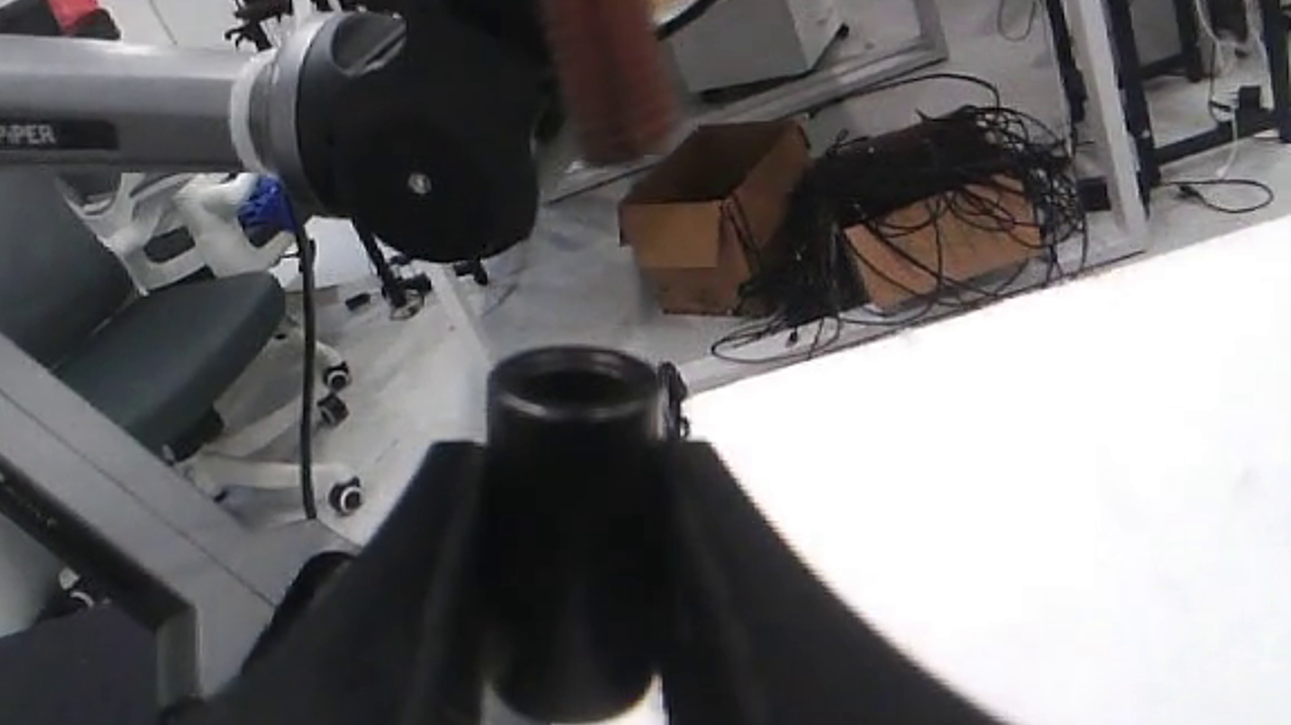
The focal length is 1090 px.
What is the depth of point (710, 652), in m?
0.087
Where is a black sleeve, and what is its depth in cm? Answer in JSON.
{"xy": [575, 586], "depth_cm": 10.5}
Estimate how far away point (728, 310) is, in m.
2.157
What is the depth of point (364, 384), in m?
2.544
